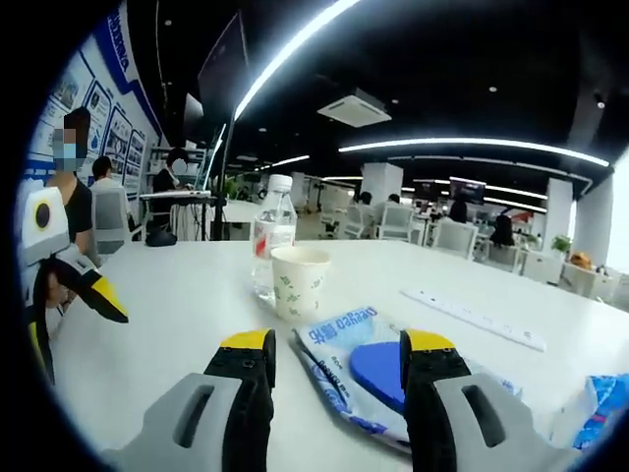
<question>Would the spot at pixel (330, 251) be more than 0.5 metres from the camera in this shot? Reply YES or NO.</question>
<answer>YES</answer>
<question>I'd like to know how much farther the spot at pixel (334, 87) is than the spot at pixel (410, 366) from where the camera is. Answer in meters. Reply in plain English.</question>
<answer>Relative to the camera, the spot at pixel (334, 87) is deeper than the spot at pixel (410, 366) by 2.687 metres.</answer>
<question>What is the distance between the spot at pixel (347, 253) and the spot at pixel (334, 87), measured point to point (meters)? Reply in plain English.</question>
<answer>The distance separating the spot at pixel (347, 253) and the spot at pixel (334, 87) is roughly 3.304 metres.</answer>
<question>Tell me if the spot at pixel (359, 69) is nearer to the camera than 1 metre. Reply YES or NO.</question>
<answer>NO</answer>
<question>Roughly how far is the spot at pixel (410, 366) from the spot at pixel (359, 69) in the actual scene (meters)? Reply in plain English.</question>
<answer>Straight-line distance, the spot at pixel (410, 366) to the spot at pixel (359, 69): 3.253 metres.</answer>
<question>the spot at pixel (446, 225) further from lens than the spot at pixel (346, 366)
Reply YES or NO.</question>
<answer>YES</answer>
<question>Checking: how far is the spot at pixel (347, 253) from my camera right now (meters)? Reply in plain English.</question>
<answer>From the look of it, the spot at pixel (347, 253) is 0.648 metres from the camera.</answer>
